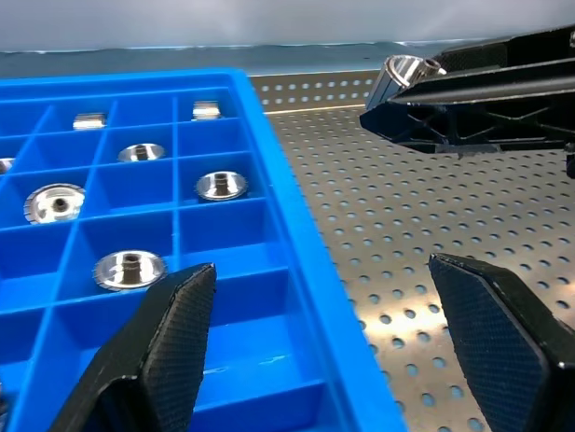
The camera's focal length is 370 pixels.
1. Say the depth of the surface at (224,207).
8.1 inches.
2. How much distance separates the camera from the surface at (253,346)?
6.9 inches.
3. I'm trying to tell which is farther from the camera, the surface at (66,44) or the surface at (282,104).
The surface at (66,44).
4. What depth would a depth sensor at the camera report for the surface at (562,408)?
2.4 inches.
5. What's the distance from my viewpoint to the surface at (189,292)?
3.3 inches.
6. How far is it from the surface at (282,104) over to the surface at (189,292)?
14.1 inches.
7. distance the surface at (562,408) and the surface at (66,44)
25.5 inches.
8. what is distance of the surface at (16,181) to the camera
8.8 inches.
